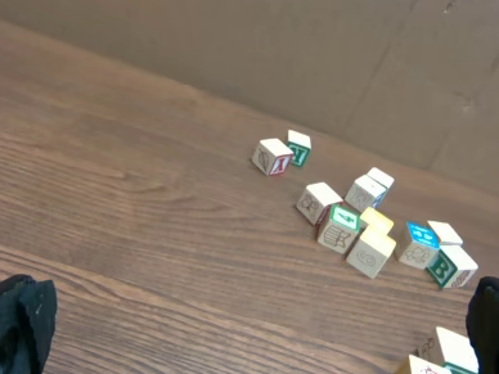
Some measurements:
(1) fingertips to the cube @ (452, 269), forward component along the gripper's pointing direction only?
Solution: 24.1 centimetres
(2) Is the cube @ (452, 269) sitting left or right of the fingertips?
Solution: Right
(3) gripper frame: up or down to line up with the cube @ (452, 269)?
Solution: Down
